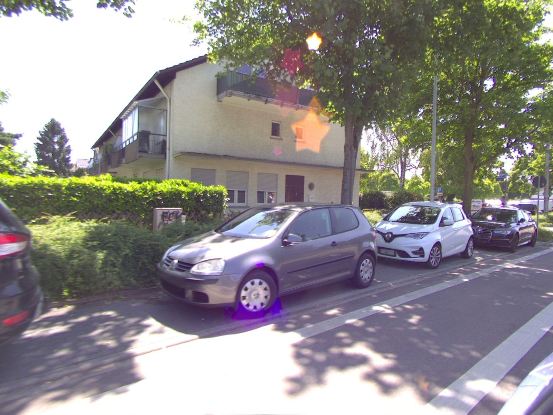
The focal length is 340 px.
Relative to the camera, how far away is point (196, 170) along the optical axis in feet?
52.3

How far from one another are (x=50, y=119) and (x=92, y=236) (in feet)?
289

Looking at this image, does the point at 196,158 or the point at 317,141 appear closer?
the point at 196,158

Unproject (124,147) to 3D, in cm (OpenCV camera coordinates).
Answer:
(-803, -306, 1777)

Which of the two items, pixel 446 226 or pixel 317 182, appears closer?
pixel 446 226

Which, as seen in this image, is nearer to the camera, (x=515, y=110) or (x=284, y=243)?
(x=284, y=243)

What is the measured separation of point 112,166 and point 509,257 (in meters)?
20.6

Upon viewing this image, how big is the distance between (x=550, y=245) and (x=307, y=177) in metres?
11.2

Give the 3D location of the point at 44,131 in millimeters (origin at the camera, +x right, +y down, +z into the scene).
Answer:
(-51436, -16215, 74351)

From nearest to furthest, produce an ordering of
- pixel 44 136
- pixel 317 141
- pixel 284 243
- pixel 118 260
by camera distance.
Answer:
pixel 284 243 < pixel 118 260 < pixel 317 141 < pixel 44 136

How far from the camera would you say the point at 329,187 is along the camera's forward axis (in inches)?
806

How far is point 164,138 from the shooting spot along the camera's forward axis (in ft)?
53.3

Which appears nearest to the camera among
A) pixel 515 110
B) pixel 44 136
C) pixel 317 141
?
pixel 515 110

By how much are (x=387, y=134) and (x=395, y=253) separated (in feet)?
63.3

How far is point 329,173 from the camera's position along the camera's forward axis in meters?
20.5

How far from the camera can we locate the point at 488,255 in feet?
35.4

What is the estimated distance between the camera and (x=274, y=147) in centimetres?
1822

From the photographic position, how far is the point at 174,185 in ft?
35.7

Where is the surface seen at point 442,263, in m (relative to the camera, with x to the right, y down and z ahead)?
(4.27, 1.39, 9.00)

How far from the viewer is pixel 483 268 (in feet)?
28.4

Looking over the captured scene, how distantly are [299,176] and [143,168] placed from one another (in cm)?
919

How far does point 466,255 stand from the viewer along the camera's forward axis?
10158 mm

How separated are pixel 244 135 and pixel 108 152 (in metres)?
11.4
